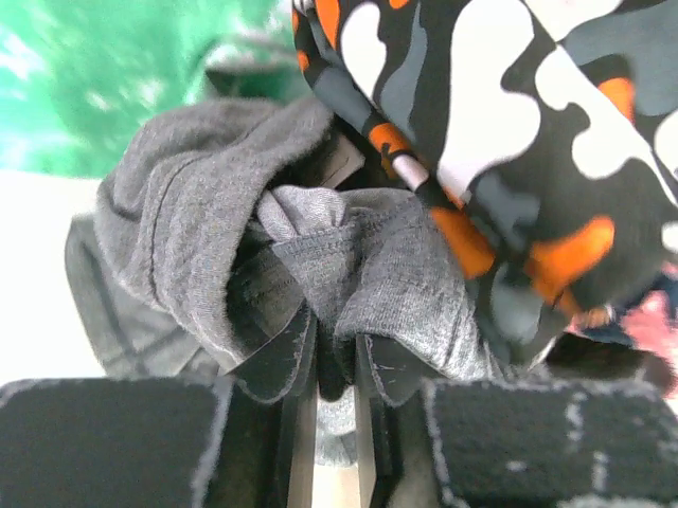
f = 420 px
Give the pixel coordinates of the black blotched cloth.
(509, 128)
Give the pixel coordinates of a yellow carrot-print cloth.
I don't see a yellow carrot-print cloth.
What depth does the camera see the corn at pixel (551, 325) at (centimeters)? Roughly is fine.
I can't find the corn in this picture.
